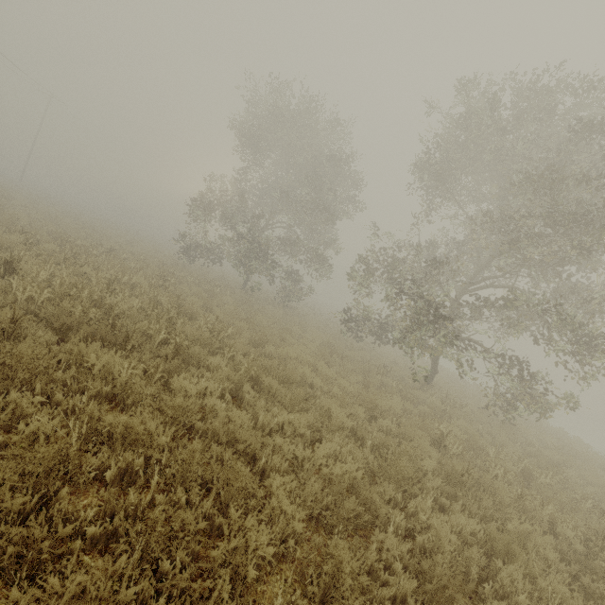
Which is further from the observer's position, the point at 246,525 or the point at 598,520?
the point at 598,520

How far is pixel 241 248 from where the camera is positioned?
19.1 m

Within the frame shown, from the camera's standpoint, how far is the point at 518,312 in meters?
13.5

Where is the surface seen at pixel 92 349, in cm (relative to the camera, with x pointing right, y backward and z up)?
(-336, -484, -75)

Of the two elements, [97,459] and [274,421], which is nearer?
[97,459]

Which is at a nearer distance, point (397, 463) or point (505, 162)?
point (397, 463)

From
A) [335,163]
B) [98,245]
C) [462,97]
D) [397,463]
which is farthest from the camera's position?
[335,163]

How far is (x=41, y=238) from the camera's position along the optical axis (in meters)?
12.0

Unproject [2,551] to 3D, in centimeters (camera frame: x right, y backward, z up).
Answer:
(-224, -226, -186)

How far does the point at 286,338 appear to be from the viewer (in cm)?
1202

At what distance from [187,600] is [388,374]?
1175 cm

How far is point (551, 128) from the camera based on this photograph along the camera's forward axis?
1128 cm

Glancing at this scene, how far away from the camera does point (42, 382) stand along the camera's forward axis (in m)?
3.96

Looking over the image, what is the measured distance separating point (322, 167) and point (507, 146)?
35.6 feet

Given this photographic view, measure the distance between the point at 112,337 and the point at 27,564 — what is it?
13.7 feet

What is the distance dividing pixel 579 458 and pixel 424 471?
40.1ft

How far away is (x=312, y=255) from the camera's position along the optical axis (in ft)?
63.1

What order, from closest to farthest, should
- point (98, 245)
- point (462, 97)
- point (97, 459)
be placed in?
point (97, 459)
point (462, 97)
point (98, 245)

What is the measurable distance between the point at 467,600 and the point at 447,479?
241 cm

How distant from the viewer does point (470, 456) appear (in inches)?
311

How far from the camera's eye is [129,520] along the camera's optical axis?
105 inches

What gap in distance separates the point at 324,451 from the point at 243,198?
17.9 metres

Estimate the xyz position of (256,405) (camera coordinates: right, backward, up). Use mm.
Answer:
(-858, -5664, -1920)
